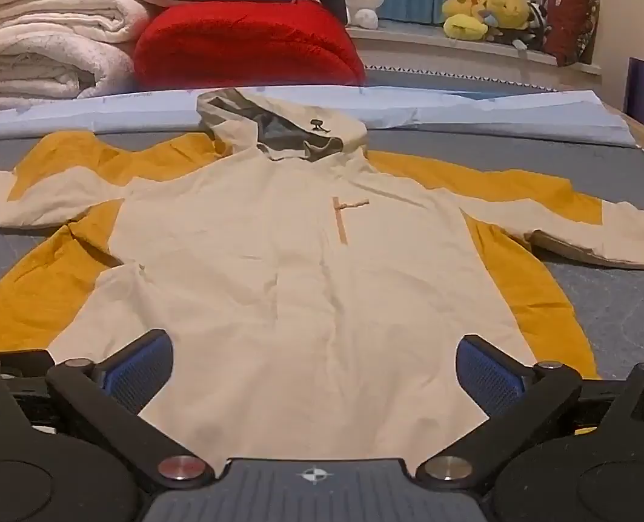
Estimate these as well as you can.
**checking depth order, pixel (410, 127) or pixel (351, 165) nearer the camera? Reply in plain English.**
Looks like pixel (351, 165).

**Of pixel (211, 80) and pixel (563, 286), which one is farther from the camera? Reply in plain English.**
Pixel (211, 80), it's more distant.

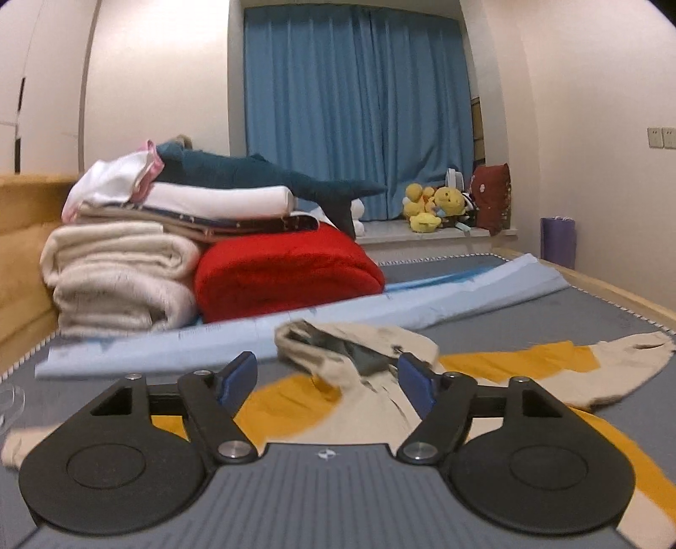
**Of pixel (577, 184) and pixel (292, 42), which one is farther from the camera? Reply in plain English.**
Pixel (292, 42), it's more distant.

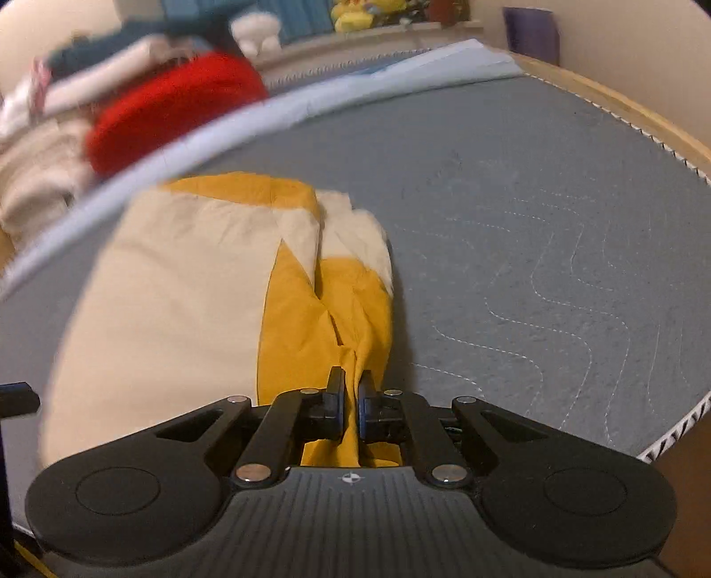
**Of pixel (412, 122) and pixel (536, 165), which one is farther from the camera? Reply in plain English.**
Pixel (412, 122), it's more distant.

